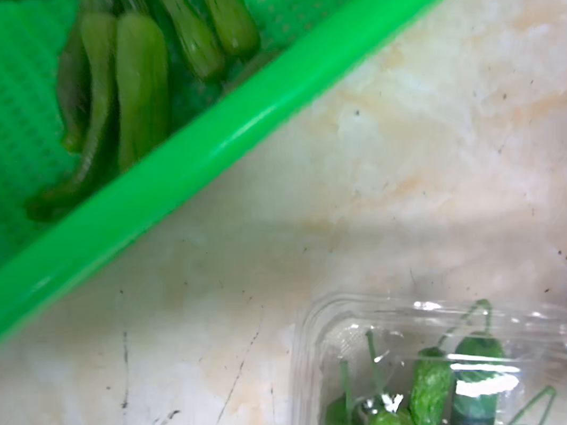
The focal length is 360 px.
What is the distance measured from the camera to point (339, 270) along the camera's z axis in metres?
0.195

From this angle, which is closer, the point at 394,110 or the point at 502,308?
the point at 502,308

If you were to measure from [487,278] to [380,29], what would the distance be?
0.142 metres

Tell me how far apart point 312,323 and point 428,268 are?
7.1 cm

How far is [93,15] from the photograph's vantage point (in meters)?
0.192

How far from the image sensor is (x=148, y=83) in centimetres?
18.5

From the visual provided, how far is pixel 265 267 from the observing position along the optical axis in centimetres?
20.0

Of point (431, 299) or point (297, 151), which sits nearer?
point (431, 299)

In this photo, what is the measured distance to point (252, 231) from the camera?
204mm

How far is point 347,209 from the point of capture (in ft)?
0.658

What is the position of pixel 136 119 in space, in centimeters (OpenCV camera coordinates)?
(-6.5, -3.9, 18.5)

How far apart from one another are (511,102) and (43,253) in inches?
9.14

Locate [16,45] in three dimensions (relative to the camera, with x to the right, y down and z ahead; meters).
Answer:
(-0.141, -0.083, 0.235)

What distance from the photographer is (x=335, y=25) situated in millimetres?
113

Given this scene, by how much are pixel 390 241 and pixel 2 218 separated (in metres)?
0.206

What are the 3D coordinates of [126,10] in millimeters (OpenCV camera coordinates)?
(-73, -90, 202)

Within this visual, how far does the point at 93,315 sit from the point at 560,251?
0.262 metres

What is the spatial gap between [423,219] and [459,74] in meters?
0.086

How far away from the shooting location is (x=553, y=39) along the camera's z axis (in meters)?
0.205

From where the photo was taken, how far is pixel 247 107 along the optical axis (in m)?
0.110
